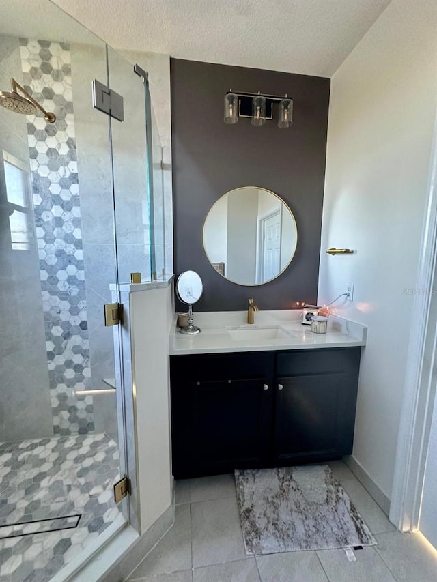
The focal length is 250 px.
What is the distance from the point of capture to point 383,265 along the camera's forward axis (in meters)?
1.39

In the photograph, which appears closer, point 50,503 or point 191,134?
point 50,503

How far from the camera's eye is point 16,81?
153 centimetres

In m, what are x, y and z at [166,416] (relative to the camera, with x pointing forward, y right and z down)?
(1.30, -0.27, 0.65)

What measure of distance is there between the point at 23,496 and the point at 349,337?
6.91 ft

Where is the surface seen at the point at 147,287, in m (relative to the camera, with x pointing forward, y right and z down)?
(1.11, -0.32, -0.02)

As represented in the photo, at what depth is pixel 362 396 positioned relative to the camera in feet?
5.14

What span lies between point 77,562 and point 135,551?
9.3 inches

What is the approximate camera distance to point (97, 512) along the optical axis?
129cm

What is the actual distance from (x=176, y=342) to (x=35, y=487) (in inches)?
44.6

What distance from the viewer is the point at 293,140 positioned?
1.88 metres

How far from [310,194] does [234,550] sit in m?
2.22

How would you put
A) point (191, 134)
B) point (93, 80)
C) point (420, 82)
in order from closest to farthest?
point (420, 82), point (93, 80), point (191, 134)

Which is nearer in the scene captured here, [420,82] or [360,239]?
[420,82]

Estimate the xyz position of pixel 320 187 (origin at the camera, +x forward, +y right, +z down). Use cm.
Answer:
(195, 80, -80)

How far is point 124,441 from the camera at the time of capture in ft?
3.83

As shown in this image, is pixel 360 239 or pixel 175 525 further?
pixel 360 239

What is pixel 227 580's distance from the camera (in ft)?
3.52

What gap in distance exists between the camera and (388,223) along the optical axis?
4.45 ft

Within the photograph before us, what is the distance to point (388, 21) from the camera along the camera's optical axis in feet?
4.30

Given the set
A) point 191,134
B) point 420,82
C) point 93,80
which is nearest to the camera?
point 420,82

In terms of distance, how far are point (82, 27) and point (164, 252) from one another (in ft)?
4.14

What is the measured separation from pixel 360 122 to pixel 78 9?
170 cm
